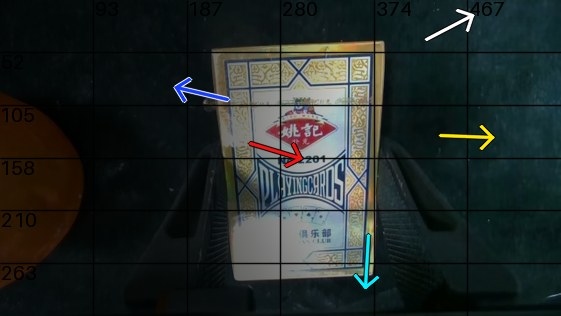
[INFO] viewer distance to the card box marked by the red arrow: 11.1 cm
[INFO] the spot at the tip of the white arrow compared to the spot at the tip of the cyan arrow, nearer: the spot at the tip of the white arrow
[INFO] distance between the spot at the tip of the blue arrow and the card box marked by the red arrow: 5.8 cm
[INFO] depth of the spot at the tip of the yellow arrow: 12.2 cm
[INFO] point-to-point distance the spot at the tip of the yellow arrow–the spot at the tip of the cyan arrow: 9.1 cm
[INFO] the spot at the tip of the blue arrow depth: 11.6 cm
